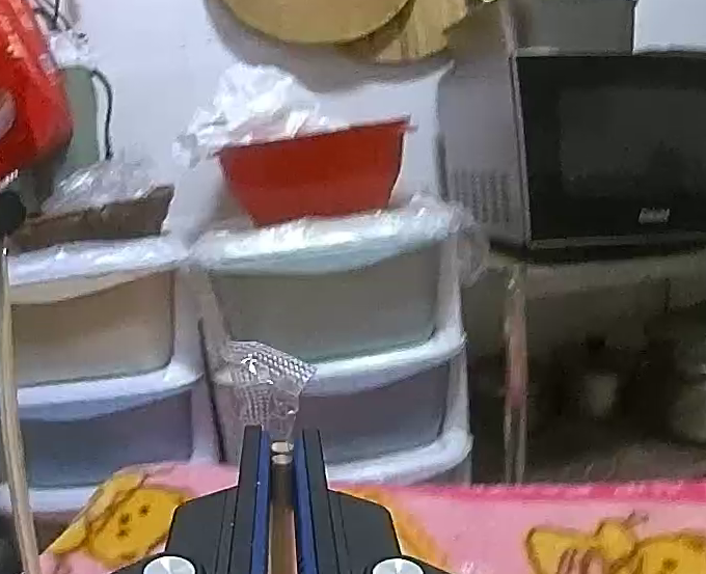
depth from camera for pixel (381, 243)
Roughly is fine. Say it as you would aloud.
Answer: Seventy-seven centimetres
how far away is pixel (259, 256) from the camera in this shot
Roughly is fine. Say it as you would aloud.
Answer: Seventy-five centimetres
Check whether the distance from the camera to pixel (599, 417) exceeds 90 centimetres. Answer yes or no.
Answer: Yes
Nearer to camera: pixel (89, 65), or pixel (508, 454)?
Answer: Pixel (508, 454)
